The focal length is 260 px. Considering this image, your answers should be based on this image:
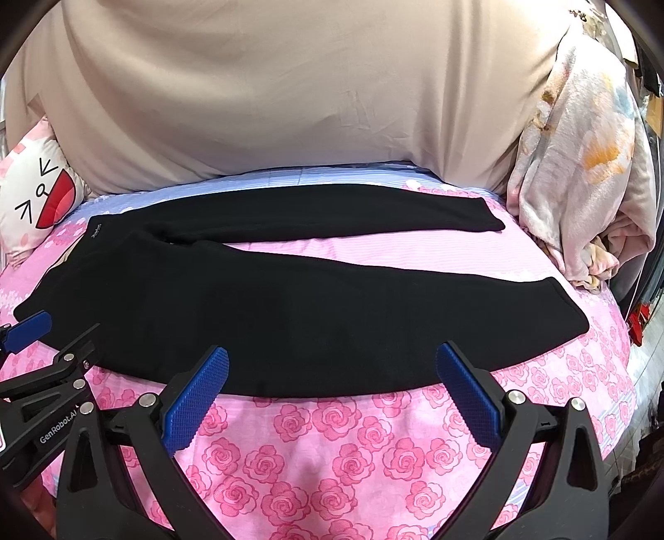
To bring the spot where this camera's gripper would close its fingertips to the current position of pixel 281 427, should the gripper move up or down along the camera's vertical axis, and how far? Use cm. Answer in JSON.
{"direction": "down", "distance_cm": 8.5}

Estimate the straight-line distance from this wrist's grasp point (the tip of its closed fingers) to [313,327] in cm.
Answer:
11.0

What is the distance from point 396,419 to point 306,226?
27.8cm

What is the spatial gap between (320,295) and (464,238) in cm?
28.1

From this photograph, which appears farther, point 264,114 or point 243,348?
point 264,114

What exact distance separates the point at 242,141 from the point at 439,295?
1.473 feet

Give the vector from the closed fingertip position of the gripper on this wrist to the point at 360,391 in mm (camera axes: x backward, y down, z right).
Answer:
(-60, 61, 23)

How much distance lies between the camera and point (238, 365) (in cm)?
20.1

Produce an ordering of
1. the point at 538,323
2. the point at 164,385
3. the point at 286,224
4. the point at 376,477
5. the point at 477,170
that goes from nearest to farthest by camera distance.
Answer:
the point at 376,477 → the point at 164,385 → the point at 538,323 → the point at 286,224 → the point at 477,170

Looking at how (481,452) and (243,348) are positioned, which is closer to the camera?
(481,452)

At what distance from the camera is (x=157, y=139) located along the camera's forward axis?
16.23 inches

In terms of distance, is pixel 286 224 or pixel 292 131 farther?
pixel 292 131

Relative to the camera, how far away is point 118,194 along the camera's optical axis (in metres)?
0.53

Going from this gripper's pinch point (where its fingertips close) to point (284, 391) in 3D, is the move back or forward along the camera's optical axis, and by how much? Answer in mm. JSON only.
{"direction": "forward", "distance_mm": 58}

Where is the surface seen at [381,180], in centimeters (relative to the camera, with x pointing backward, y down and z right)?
(-54.2, -20.1, 11.3)

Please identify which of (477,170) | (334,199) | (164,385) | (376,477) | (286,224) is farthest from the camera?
(477,170)

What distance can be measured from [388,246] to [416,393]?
0.22 m

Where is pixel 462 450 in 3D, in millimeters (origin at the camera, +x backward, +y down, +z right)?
(-145, 142, 104)

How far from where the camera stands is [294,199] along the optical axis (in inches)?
16.66

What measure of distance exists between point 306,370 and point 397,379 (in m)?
0.08

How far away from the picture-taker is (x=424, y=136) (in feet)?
1.59

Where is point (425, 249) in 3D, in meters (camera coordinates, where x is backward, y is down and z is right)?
(-0.359, -0.030, 0.140)

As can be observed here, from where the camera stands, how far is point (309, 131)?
0.45m

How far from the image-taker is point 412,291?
0.28 metres

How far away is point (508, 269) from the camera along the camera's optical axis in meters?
0.33

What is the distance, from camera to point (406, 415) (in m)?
0.18

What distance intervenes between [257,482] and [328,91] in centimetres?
53.7
